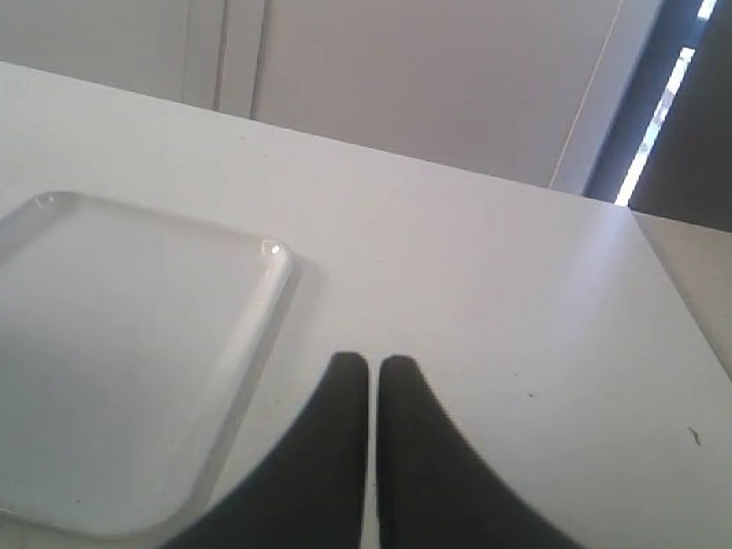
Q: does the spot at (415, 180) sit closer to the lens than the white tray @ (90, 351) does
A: No
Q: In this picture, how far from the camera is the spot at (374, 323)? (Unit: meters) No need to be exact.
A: I'd estimate 0.47 meters.
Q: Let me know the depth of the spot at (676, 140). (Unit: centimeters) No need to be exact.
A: That's 102 centimeters.
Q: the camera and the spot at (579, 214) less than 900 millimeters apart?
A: Yes
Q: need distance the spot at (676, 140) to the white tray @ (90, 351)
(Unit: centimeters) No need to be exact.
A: ~92 centimeters
